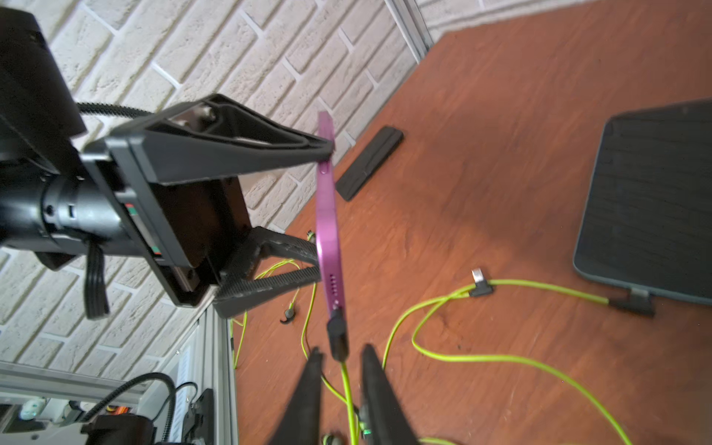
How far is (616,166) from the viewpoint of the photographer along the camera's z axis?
0.644 ft

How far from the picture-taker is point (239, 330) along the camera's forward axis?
1.485 ft

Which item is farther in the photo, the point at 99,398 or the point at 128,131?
the point at 99,398

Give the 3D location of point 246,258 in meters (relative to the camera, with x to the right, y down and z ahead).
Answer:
(-0.069, 0.026, 0.178)

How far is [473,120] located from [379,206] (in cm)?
16.4

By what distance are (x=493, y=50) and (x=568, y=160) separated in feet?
0.787

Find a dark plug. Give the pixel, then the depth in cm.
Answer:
[336,335], 9.9 cm

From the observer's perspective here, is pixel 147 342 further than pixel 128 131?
Yes

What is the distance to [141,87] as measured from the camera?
41.0 cm

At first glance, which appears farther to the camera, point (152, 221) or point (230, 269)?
point (230, 269)

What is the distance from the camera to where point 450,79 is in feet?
1.353

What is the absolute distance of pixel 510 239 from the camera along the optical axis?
0.228 meters

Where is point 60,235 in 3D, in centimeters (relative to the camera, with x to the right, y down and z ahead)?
(-15.0, 0.9, 13.2)

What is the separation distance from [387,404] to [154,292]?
0.633m

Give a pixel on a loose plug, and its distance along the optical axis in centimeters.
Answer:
(479,284), 21.9 centimeters

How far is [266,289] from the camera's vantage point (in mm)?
156

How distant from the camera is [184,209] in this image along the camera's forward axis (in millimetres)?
131

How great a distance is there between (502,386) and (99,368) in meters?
0.772

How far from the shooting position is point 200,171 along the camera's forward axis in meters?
0.108

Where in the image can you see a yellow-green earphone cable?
(347, 389)
